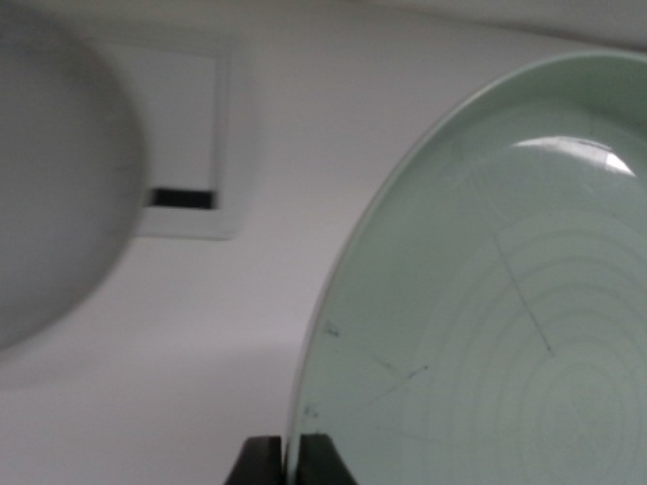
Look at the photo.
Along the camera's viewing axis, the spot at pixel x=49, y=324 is 11.5 in out.
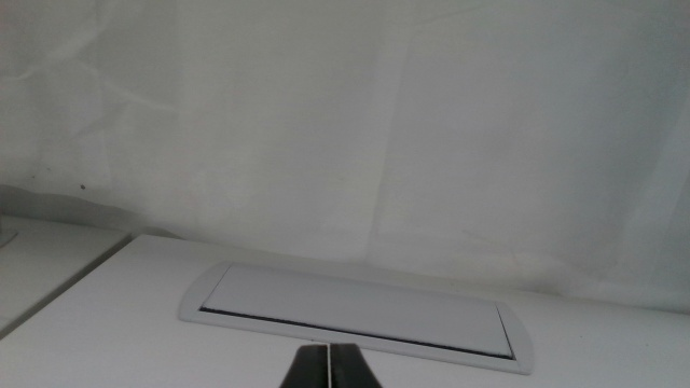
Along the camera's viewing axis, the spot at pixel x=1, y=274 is 19.1 in out.
